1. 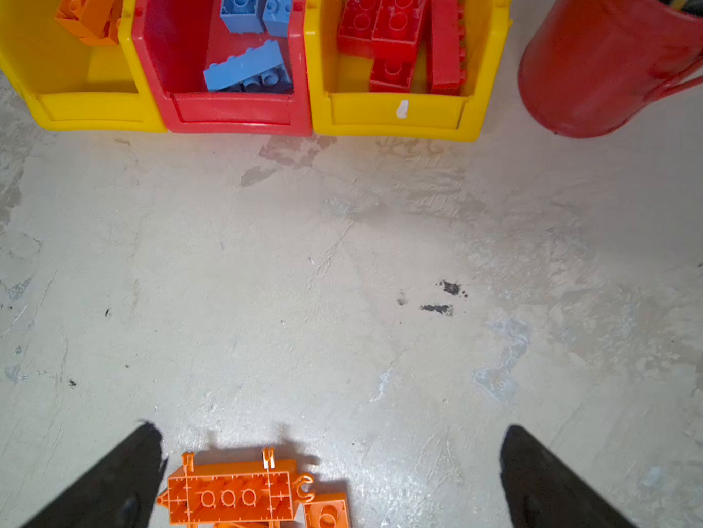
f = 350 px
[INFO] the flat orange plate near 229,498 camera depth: 254 millimetres
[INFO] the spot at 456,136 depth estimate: 251 millimetres
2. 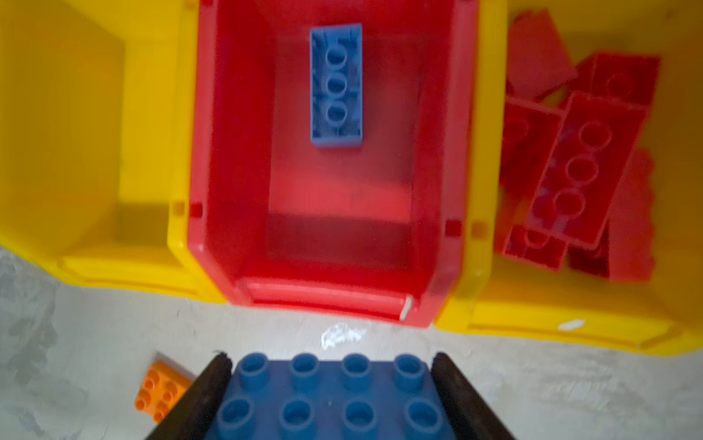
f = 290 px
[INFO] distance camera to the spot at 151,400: 207 millimetres
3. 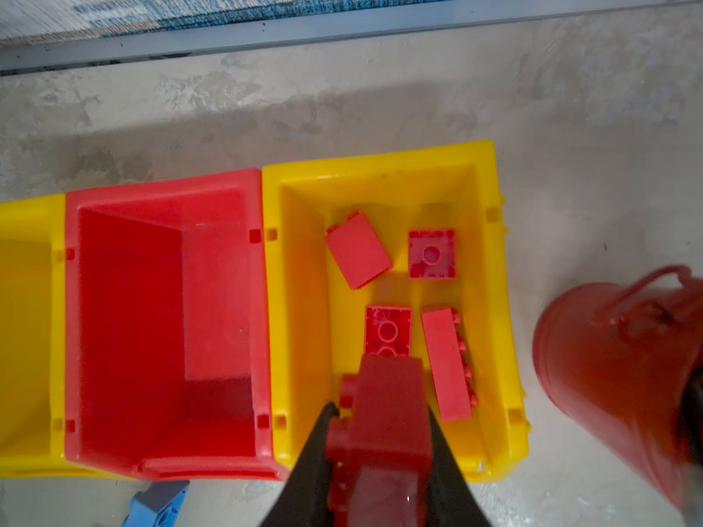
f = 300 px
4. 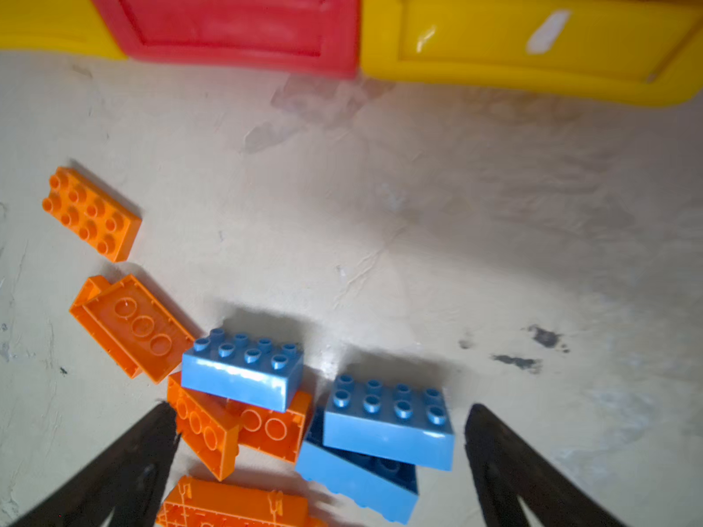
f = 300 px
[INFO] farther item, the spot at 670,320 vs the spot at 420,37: the spot at 670,320
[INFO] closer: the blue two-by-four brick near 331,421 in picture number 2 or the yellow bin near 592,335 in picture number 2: the blue two-by-four brick
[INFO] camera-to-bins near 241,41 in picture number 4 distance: 127 millimetres
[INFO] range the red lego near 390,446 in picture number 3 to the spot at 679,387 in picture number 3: 102 millimetres
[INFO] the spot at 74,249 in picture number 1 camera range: 304 millimetres
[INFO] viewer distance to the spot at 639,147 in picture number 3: 192 millimetres
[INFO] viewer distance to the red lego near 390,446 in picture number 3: 65 millimetres
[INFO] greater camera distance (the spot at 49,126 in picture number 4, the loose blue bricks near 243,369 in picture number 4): the spot at 49,126 in picture number 4
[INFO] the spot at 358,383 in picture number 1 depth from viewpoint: 273 millimetres
